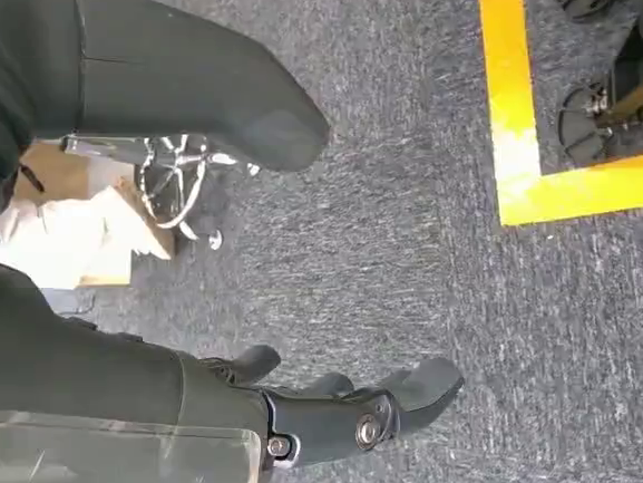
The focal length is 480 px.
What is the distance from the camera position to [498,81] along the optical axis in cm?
68.5

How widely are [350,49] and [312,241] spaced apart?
357mm

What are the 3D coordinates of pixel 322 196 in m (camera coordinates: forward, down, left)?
(0.907, -0.083, -0.003)

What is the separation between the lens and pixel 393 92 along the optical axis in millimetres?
810

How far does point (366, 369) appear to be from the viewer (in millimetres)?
813

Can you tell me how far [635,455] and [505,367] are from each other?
0.175 m

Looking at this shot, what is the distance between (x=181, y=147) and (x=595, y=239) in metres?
0.890

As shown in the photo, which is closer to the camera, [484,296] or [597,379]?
[597,379]

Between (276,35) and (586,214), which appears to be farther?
(276,35)

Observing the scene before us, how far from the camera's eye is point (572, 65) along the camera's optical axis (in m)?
0.618

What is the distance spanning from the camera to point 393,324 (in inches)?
30.68

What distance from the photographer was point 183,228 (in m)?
1.120

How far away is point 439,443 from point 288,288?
0.403 m

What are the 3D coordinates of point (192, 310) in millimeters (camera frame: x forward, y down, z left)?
(1170, 168, 312)

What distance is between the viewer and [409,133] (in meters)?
0.784

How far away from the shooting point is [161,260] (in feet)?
4.199

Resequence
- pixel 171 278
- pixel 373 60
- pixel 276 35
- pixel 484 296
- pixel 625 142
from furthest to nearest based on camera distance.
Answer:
pixel 171 278 → pixel 276 35 → pixel 373 60 → pixel 484 296 → pixel 625 142

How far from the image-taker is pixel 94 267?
4.027 ft

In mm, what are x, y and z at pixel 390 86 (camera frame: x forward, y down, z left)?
(816, -260, -117)

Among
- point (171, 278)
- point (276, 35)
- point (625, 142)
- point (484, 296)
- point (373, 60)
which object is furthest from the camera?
point (171, 278)

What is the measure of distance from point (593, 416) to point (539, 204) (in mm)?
273

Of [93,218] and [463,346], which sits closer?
[463,346]

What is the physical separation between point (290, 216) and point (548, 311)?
516mm
